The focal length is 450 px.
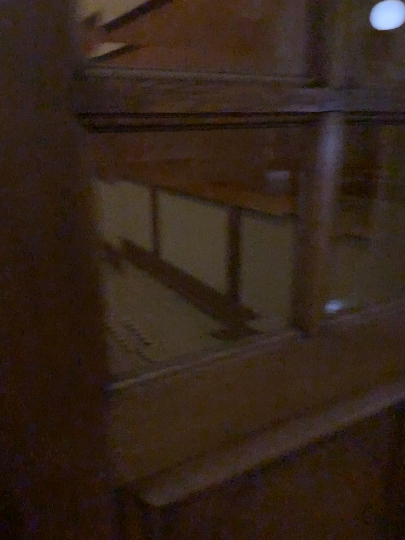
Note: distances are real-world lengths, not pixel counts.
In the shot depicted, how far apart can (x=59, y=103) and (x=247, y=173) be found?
7.16 feet

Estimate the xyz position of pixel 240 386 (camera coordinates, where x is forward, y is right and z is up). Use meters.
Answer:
(0.70, 0.06, -0.19)

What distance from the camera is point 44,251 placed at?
18.5 inches

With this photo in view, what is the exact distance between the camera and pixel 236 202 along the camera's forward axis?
107 inches

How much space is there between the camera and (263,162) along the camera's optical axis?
2.38 m

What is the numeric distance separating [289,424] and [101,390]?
37cm

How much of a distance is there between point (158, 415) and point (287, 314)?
28cm

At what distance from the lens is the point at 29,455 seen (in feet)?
1.74

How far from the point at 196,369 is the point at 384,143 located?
41cm

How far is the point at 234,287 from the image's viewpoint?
2.92 metres

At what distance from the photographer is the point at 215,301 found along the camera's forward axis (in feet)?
10.2

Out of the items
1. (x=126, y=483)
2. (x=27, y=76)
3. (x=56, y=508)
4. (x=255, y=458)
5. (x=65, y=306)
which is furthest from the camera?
(x=255, y=458)

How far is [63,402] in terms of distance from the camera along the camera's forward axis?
1.72 feet

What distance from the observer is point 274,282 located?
100 inches

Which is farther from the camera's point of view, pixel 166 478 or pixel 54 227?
pixel 166 478

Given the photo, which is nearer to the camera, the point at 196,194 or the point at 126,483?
the point at 126,483

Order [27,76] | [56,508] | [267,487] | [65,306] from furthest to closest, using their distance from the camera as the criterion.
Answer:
[267,487] → [56,508] → [65,306] → [27,76]

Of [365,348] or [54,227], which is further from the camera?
[365,348]

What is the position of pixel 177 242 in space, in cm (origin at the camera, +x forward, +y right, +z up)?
(344, -19, 16)

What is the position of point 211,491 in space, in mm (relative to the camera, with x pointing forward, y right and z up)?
(768, 16, -390)

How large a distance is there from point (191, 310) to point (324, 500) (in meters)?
2.47

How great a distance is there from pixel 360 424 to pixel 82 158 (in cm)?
70

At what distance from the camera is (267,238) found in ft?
8.31
